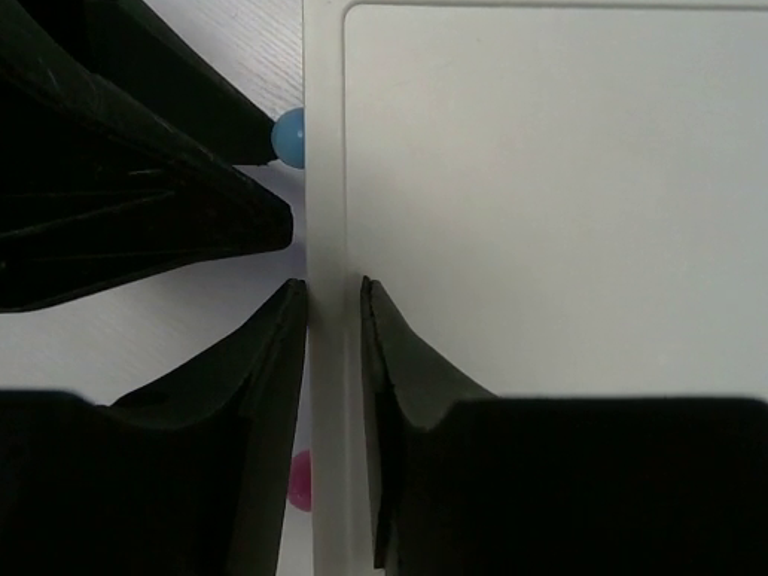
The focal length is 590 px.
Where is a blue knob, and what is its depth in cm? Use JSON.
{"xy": [289, 128], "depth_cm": 18.0}
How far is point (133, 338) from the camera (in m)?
0.301
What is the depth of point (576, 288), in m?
0.151
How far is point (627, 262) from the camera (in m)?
0.152
